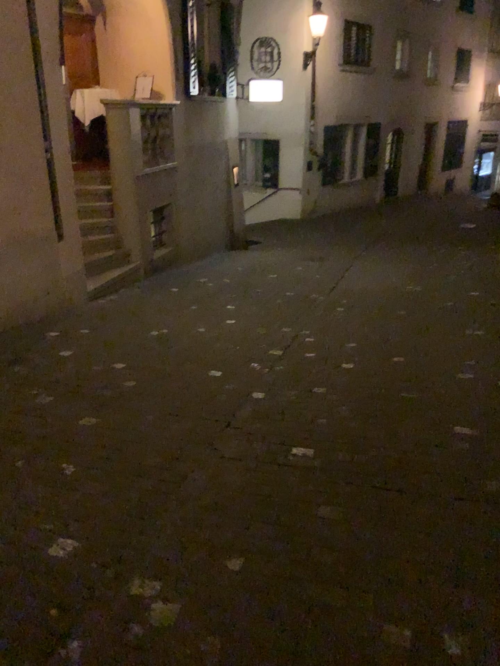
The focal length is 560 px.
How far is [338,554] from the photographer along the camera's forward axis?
7.03 ft

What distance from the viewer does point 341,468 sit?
2.84 meters

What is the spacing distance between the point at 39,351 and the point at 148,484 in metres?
2.20

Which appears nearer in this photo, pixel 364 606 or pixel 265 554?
pixel 364 606

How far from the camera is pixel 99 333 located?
16.3 ft

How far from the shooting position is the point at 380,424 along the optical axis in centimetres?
338

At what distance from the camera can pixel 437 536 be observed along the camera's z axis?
89.4 inches

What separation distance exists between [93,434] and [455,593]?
2.00m

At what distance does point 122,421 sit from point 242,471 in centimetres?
88

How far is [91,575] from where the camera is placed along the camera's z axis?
2016mm

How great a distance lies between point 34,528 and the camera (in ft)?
7.42

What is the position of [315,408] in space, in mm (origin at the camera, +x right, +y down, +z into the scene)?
(430, 538, 3609)

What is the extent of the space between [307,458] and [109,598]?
133cm

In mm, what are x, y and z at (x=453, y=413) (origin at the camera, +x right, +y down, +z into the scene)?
(1296, 559, 3527)

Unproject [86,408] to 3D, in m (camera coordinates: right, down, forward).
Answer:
(-1.01, 0.51, 3.43)

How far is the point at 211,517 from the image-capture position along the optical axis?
2391 mm

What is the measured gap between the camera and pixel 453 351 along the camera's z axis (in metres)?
4.74

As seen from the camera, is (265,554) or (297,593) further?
(265,554)

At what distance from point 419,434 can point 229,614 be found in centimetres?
179

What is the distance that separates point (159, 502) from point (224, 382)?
1594 millimetres
